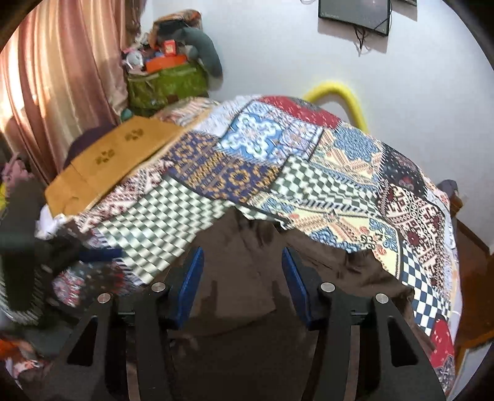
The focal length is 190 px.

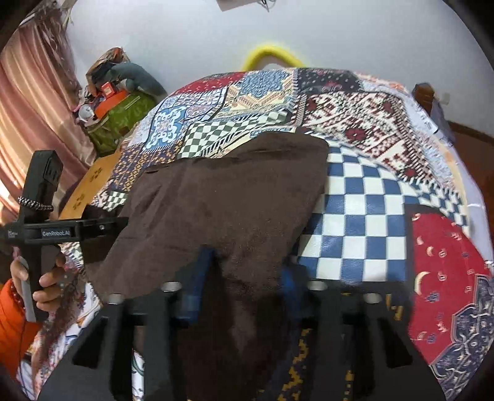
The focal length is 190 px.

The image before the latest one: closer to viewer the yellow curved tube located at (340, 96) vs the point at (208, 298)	The point at (208, 298).
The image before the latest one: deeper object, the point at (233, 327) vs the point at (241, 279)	The point at (241, 279).
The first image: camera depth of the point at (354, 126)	38.9 inches.
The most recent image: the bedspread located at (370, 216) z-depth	4.1 inches.
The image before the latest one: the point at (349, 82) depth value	32.3 inches.
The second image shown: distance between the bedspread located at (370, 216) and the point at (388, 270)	1.5 inches.
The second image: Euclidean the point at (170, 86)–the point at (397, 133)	60.6 inches.
